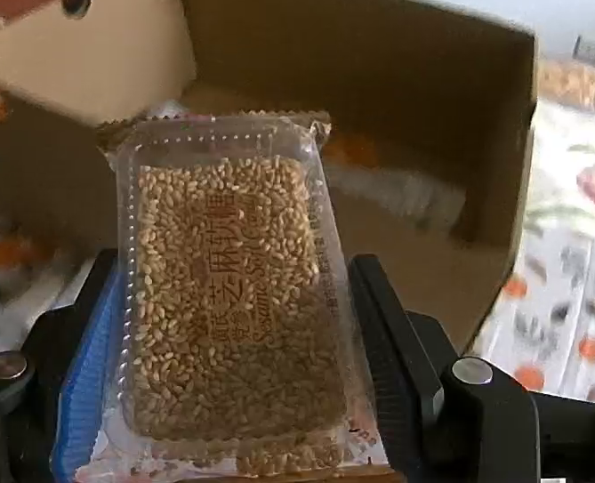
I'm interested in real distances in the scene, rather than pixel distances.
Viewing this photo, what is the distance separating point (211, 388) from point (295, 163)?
5.5cm

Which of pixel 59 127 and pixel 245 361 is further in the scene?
pixel 59 127

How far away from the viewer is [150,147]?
125 mm

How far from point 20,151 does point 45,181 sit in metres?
0.021

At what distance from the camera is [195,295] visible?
10.6cm

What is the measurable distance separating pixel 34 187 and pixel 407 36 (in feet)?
0.897

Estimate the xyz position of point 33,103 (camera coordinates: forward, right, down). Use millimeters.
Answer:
(228, -123, -61)

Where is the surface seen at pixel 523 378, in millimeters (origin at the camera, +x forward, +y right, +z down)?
(291, 129, 83)

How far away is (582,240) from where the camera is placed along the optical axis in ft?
1.221

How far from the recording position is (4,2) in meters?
0.871

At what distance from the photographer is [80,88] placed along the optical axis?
352 mm

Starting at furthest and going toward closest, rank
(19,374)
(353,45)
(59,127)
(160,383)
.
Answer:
(353,45), (59,127), (160,383), (19,374)

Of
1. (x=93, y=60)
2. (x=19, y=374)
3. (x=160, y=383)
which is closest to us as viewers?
(x=19, y=374)

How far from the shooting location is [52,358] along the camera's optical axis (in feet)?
0.268

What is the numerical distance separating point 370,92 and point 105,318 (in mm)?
353

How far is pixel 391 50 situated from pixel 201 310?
0.329 meters

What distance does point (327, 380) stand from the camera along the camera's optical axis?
98 mm

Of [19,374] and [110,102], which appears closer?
[19,374]

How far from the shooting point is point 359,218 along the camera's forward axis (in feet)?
0.639

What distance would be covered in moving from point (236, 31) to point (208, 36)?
2.9 cm

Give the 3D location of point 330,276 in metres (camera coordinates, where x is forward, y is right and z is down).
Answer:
(0.111, 0.007, 0.007)

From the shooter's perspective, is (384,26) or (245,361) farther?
(384,26)

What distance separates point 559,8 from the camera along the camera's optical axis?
65.76 inches
